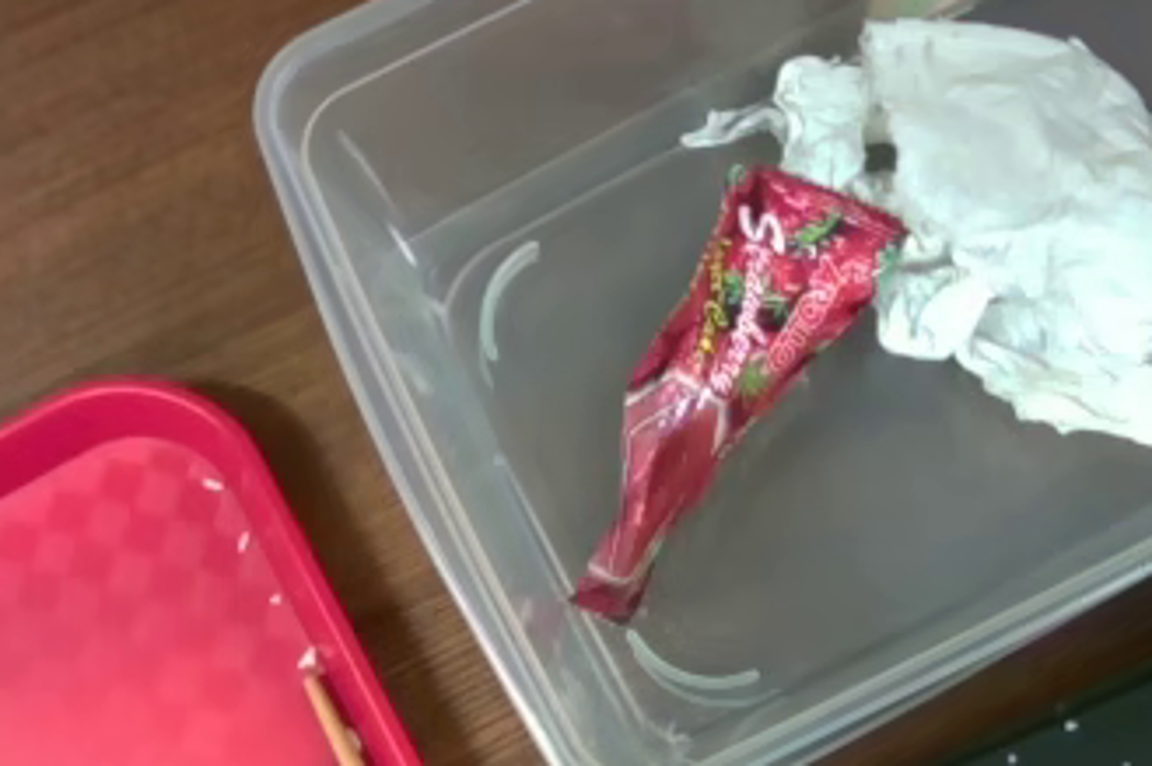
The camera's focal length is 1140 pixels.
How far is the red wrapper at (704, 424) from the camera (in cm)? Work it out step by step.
True size: about 13.3 cm
Edges: (606, 615), (827, 190)
Apparent size = sqrt((827 - 606)^2 + (615 - 190)^2) = 479 px
Distance = focal length * true size / apparent size = 1140 * 13.3 / 479 = 31.7 cm
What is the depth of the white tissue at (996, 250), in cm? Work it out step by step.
True size: about 8.6 cm
Edges: (901, 355), (1137, 97)
Apparent size = sqrt((1137 - 901)^2 + (355 - 97)^2) = 350 px
Distance = focal length * true size / apparent size = 1140 * 8.6 / 350 = 28.0 cm
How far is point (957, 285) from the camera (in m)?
0.308
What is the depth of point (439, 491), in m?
0.229
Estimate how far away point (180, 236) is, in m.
0.354
